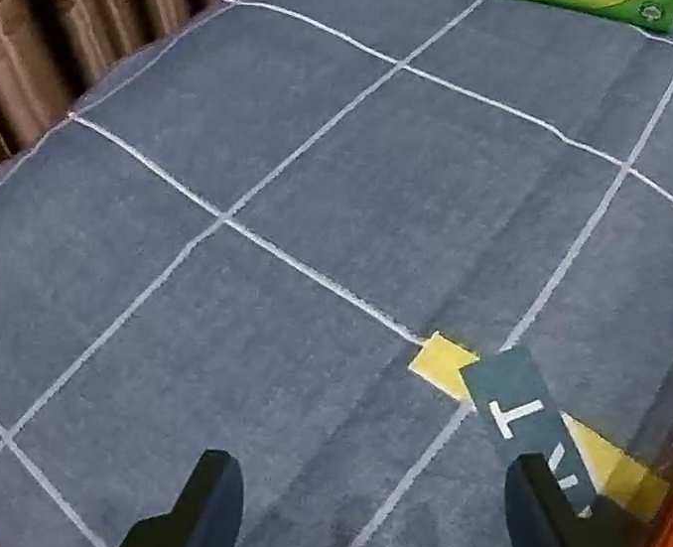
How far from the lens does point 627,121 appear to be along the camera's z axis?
26.9 cm

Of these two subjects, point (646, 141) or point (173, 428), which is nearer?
point (173, 428)

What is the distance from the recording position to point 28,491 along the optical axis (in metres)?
0.191

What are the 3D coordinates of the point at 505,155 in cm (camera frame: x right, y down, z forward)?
(7.5, -5.3, 26.1)

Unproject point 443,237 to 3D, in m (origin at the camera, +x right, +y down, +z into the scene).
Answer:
(0.042, -0.014, 0.238)

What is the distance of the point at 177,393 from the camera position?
21.0 centimetres

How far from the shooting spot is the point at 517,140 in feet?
0.872

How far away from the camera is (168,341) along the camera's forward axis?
0.727ft

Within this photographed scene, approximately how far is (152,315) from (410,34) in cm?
20.4

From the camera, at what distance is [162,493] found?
0.189m

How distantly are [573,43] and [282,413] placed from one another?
0.254 metres

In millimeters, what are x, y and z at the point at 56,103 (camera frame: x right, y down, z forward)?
(-356, -216, 694)

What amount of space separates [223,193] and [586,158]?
16.2 centimetres

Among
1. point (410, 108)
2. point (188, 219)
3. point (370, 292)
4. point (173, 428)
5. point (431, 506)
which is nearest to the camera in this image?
point (431, 506)

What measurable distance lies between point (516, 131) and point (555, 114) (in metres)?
0.025

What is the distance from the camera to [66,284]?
9.44 inches

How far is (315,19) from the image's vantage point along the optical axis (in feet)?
1.079

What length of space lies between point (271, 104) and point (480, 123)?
3.98 inches

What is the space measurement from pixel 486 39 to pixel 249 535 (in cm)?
27.2

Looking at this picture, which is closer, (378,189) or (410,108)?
(378,189)

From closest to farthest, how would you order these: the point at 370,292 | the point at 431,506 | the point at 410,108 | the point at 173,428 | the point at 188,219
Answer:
the point at 431,506
the point at 173,428
the point at 370,292
the point at 188,219
the point at 410,108

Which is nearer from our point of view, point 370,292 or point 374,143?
point 370,292

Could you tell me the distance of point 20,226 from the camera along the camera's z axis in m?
0.260
